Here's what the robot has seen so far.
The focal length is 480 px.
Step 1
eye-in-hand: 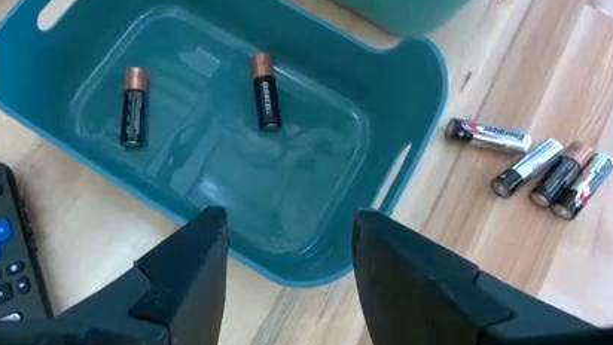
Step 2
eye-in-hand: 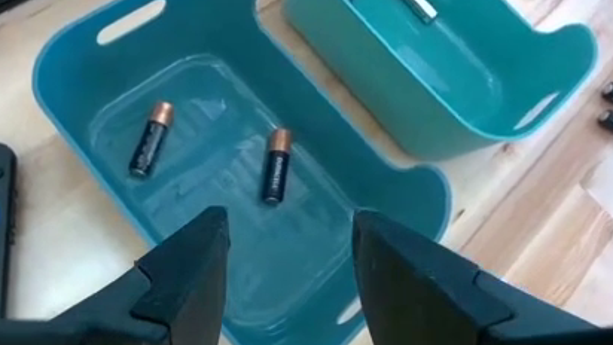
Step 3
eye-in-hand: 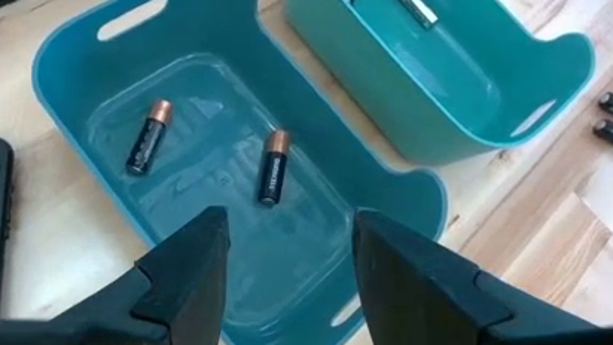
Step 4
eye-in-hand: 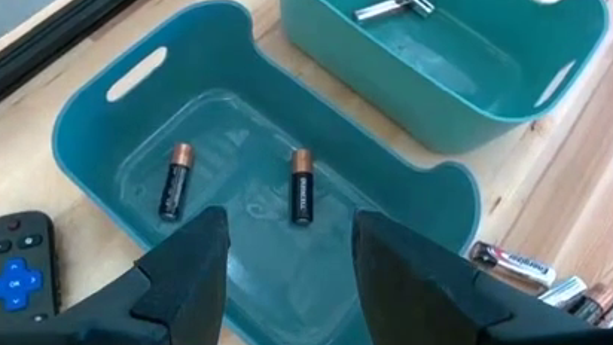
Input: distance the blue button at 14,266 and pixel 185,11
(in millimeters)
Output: That's roughly 176 mm.
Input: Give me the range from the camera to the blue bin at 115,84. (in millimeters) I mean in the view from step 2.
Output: Estimated at 287 mm.
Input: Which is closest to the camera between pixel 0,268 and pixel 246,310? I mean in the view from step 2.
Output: Pixel 0,268 is nearer the lens.
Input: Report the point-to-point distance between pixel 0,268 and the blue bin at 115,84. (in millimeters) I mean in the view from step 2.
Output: They're about 124 mm apart.
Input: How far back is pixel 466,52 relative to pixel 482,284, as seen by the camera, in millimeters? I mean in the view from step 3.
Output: Something like 336 mm.
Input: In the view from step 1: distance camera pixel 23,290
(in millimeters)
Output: About 236 mm.
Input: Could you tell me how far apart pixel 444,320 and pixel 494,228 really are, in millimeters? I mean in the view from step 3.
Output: It comes to 321 mm.
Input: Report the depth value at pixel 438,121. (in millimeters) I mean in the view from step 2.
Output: I'd say 299 mm.
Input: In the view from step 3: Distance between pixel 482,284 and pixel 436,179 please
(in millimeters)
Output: Somewhere around 200 mm.
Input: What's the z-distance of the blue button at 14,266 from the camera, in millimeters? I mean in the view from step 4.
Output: Roughly 254 mm.
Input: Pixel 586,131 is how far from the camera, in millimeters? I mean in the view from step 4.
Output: 392 mm, roughly.
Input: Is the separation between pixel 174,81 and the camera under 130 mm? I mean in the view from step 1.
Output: no
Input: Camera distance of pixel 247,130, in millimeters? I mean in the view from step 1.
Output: 296 mm or so.
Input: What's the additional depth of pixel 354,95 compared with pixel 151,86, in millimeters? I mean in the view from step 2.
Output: My estimate is 53 mm.
